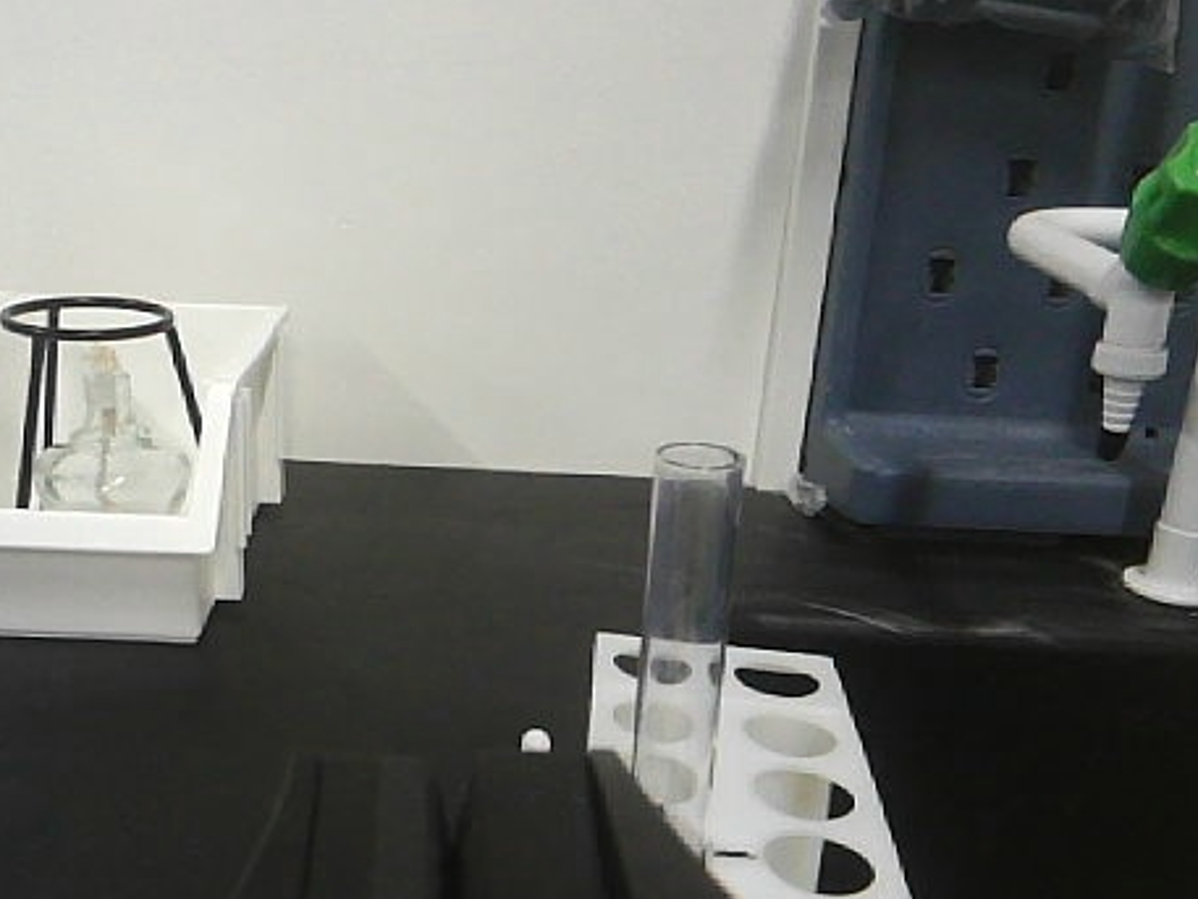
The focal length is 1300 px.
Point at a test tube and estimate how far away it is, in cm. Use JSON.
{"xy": [693, 501], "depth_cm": 30.8}
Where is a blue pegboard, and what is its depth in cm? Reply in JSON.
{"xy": [955, 391], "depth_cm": 76.4}
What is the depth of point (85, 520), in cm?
54.1
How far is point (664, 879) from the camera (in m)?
0.093
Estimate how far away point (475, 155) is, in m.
0.760
